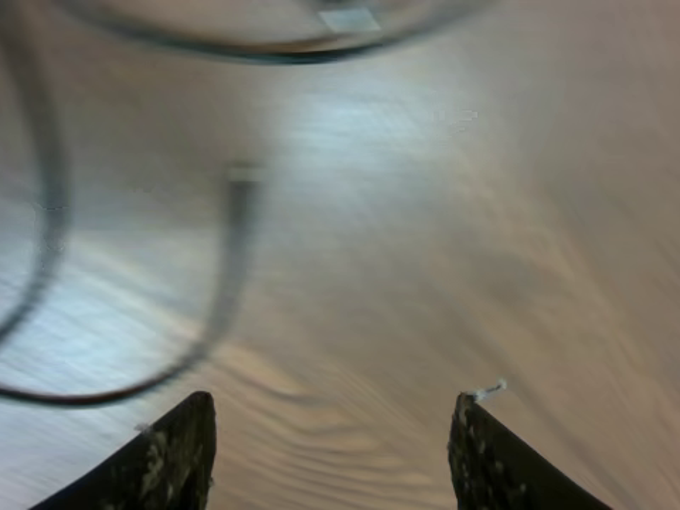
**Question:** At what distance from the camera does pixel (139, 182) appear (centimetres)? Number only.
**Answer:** 18.9

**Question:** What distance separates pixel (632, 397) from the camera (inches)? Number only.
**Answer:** 13.2

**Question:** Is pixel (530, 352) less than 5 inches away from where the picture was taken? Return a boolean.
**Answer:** False

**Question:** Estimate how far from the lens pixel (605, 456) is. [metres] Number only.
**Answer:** 0.357

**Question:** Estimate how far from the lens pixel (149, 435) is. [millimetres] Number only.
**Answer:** 71

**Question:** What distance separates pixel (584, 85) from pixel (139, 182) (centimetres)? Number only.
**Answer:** 21.1

